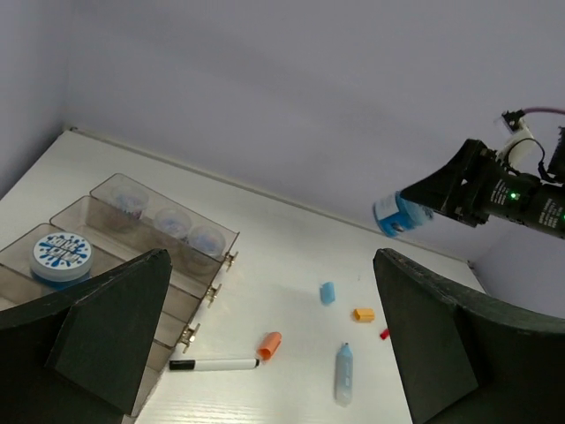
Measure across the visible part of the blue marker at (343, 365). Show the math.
Physical span ≈ 9.8 cm
Opposite edges: (343, 405), (344, 344)
Span in the image = sqrt((344 - 343)^2 + (405 - 344)^2) = 61 px
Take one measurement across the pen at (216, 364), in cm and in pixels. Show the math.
Physical span ≈ 12.2 cm
Opposite edges: (169, 366), (259, 363)
Span in the image = sqrt((259 - 169)^2 + (366 - 363)^2) = 90 px
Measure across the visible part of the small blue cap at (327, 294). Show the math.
Physical span ≈ 4.3 cm
Opposite edges: (327, 282), (327, 304)
Span in the image = 304 - 282 = 22 px
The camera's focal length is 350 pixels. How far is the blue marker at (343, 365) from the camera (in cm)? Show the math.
Depth = focal length * physical span / span in the image = 350 * 9.8 / 61 = 56.2 cm
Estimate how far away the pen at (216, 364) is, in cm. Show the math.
Depth = focal length * physical span / span in the image = 350 * 12.2 / 90 = 47.4 cm
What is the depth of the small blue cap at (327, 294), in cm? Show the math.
Depth = focal length * physical span / span in the image = 350 * 4.3 / 22 = 68.4 cm
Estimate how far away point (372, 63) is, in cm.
69.1
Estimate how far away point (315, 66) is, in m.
0.687
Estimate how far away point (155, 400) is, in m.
0.397
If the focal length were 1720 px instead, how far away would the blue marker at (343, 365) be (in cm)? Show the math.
Depth = focal length * physical span / span in the image = 1720 * 9.8 / 61 = 276.3 cm
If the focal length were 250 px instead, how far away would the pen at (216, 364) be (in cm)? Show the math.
Depth = focal length * physical span / span in the image = 250 * 12.2 / 90 = 33.9 cm
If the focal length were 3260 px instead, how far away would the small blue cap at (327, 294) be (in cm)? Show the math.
Depth = focal length * physical span / span in the image = 3260 * 4.3 / 22 = 637.2 cm
